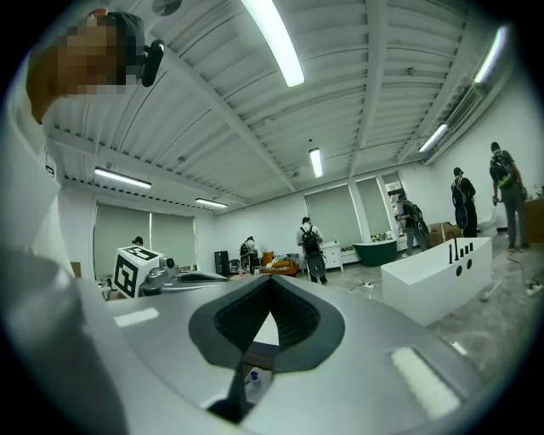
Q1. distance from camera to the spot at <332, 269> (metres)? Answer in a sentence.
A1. The camera is separated from the spot at <332, 269> by 3.41 m.

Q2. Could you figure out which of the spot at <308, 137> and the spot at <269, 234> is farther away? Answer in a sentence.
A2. Between the spot at <308, 137> and the spot at <269, 234>, the one lying at greater depth is the spot at <269, 234>.

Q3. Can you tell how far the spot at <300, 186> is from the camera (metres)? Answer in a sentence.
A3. Seen from the camera, the spot at <300, 186> lies at a depth of 4.23 m.

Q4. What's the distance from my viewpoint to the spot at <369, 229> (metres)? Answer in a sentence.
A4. Looking through the camera, the spot at <369, 229> is about 3.54 m away.

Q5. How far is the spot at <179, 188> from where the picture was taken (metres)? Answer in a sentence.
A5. The camera is separated from the spot at <179, 188> by 3.16 m.

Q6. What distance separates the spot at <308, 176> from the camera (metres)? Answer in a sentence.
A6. As far as I can tell, the spot at <308, 176> is 3.84 m from the camera.

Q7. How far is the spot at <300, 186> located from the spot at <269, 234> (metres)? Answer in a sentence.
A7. As the crow flies, the spot at <300, 186> to the spot at <269, 234> is 2.00 m.

